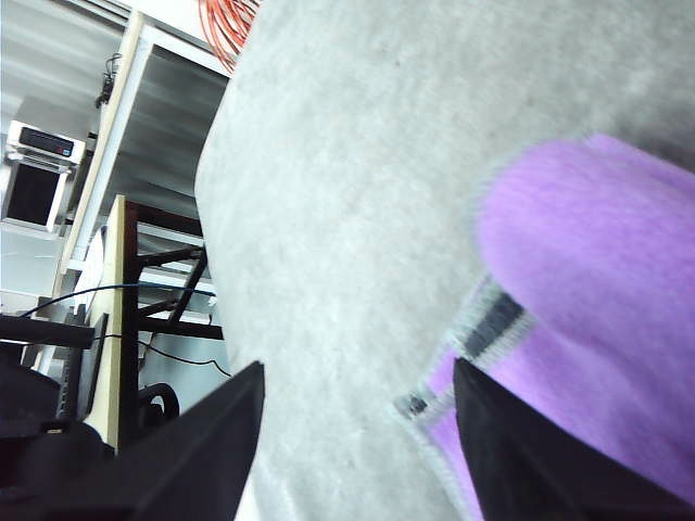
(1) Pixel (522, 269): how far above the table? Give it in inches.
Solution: About 1.5 in.
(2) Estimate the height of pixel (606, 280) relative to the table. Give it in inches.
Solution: About 1.5 in.
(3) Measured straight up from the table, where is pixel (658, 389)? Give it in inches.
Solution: About 0.9 in.
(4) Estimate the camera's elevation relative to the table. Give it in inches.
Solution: About 5.6 in.
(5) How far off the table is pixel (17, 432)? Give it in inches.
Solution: About 4.8 in.
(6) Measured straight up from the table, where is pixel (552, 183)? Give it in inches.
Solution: About 1.5 in.
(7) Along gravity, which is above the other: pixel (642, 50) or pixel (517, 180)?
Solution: Pixel (517, 180).
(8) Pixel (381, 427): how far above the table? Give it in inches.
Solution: About 0.0 in.
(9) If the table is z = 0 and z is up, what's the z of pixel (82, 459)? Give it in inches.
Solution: About 3.3 in.
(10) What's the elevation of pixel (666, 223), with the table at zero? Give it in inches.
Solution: About 1.4 in.
